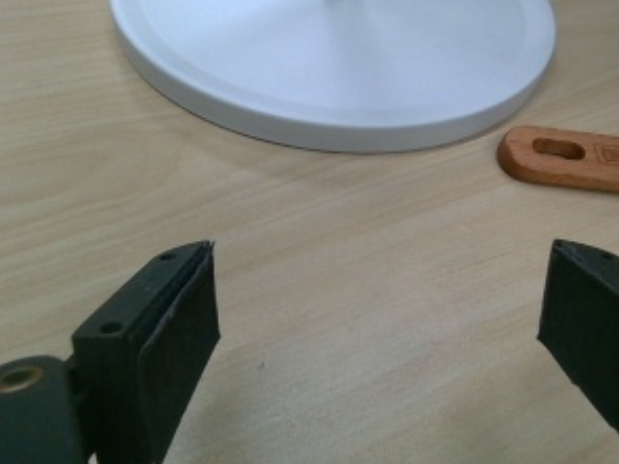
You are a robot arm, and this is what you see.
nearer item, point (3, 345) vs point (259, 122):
Point (3, 345)
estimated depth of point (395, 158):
165 mm
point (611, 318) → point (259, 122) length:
125 mm
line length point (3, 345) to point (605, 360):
136 mm
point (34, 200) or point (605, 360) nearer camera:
Point (605, 360)
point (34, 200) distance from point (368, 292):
108 mm
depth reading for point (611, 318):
69 mm
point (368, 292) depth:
133 mm
